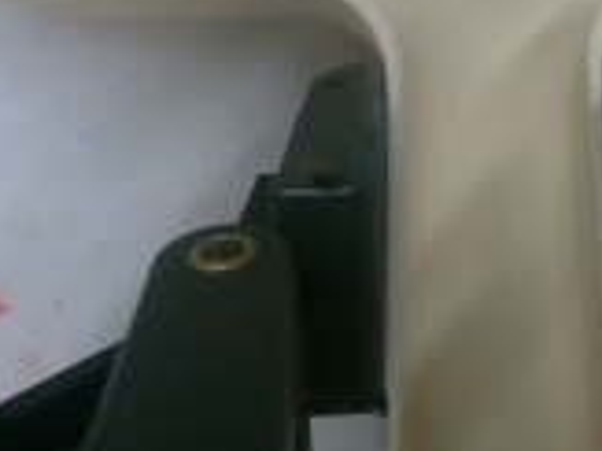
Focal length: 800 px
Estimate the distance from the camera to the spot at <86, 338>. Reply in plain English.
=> Maybe 0.124m.
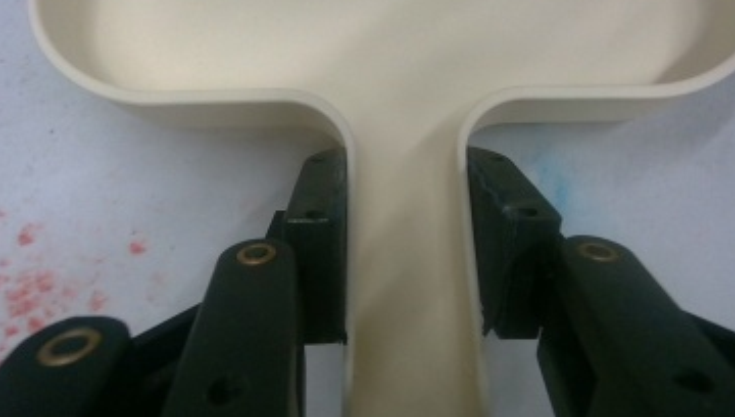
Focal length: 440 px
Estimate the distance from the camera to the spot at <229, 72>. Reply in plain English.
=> Maybe 0.118m.
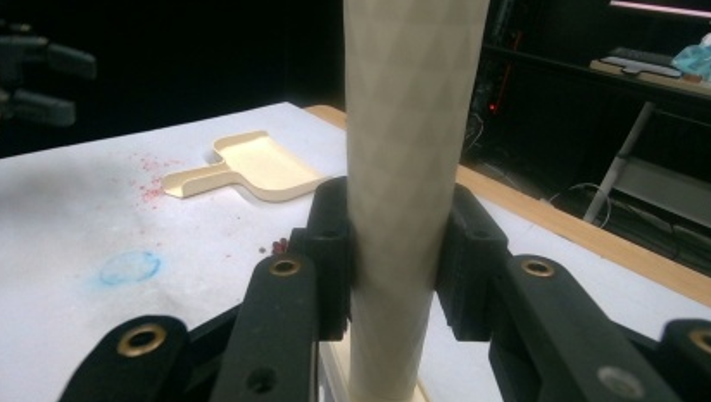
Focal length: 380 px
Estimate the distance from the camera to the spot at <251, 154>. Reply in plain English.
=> Maybe 0.552m.
